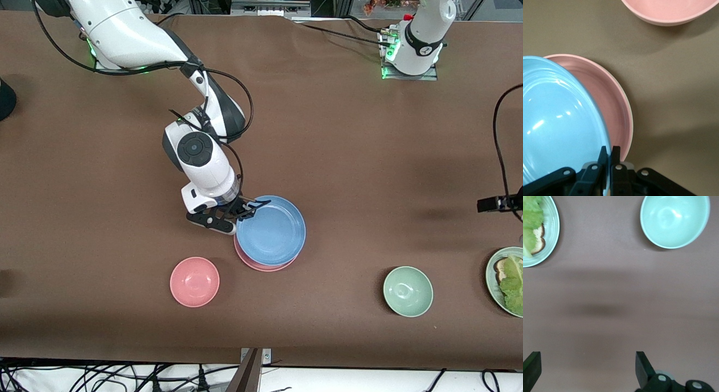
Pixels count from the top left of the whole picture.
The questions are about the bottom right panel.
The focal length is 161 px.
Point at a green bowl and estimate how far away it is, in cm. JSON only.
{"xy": [674, 218], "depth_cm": 35.7}
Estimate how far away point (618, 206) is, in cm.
36.5
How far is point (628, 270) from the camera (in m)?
0.403
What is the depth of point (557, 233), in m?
0.372
